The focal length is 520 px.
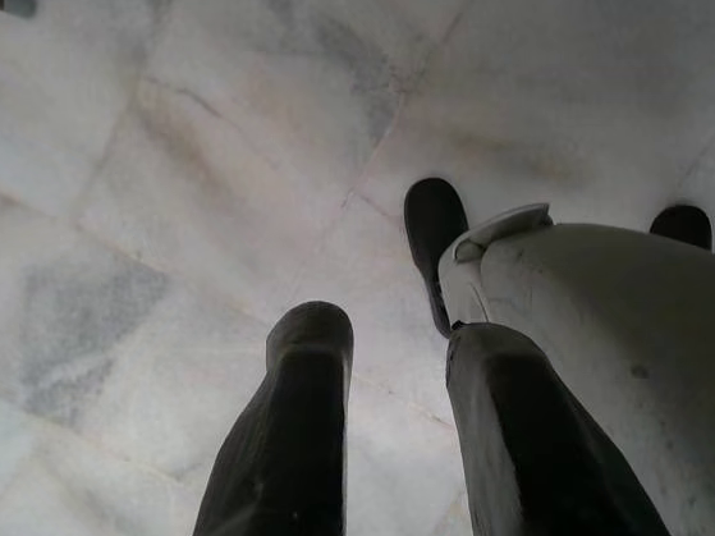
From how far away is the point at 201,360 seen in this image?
0.66m

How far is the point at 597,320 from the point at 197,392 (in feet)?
2.03

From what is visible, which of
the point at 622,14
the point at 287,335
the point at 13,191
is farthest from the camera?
the point at 13,191

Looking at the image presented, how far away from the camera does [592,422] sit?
7.4 centimetres

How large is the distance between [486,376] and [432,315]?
0.56 meters

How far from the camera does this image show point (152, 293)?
2.136 ft

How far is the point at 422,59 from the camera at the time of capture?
1.934 feet

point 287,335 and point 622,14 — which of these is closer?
point 287,335

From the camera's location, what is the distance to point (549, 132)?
59.5 centimetres

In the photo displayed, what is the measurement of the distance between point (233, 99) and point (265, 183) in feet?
0.34

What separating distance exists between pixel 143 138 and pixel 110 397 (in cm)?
33.7

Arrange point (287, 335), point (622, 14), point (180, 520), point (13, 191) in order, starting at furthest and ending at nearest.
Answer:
point (180, 520), point (13, 191), point (622, 14), point (287, 335)

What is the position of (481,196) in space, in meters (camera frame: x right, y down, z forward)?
(0.145, -0.084, 0.611)

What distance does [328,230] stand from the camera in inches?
24.66

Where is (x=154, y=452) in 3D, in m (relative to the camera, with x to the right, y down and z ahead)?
(-0.272, 0.247, 0.685)

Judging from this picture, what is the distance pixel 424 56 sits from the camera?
0.59 metres

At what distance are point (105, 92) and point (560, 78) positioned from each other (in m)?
0.53

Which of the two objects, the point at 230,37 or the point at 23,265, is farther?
the point at 23,265

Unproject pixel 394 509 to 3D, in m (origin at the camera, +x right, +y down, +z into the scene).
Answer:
(0.049, 0.319, 0.677)

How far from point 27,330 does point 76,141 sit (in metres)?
0.26

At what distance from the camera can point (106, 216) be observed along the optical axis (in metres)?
0.64

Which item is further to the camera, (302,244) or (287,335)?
(302,244)

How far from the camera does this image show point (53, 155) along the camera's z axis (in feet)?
2.07
